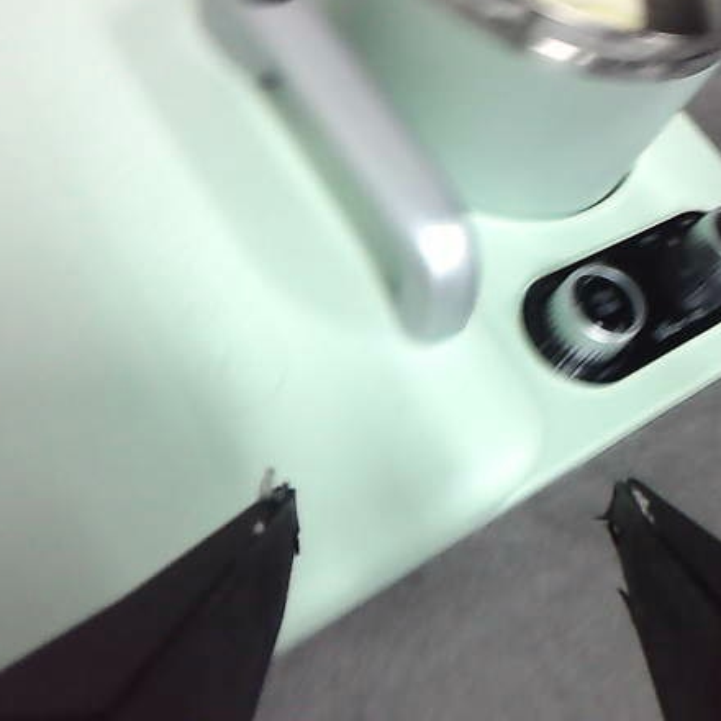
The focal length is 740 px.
Input: distance from fingertips to the knob at (597,310), in millimetres? No need to be exact. Digits only.
Output: 165
